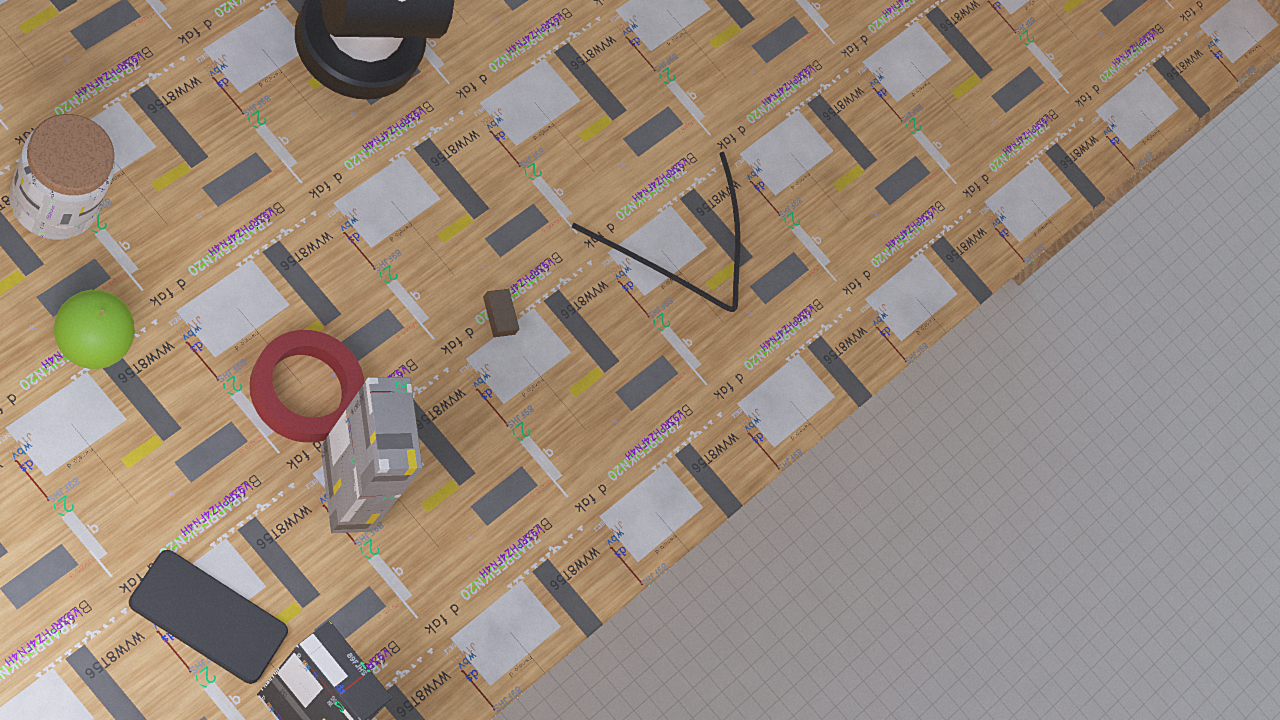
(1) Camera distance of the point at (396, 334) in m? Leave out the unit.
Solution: 2.76
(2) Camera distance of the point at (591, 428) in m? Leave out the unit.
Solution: 2.79
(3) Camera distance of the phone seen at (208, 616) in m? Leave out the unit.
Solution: 2.57
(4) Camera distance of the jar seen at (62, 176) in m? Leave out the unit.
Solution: 2.57
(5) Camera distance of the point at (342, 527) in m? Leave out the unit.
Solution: 2.64
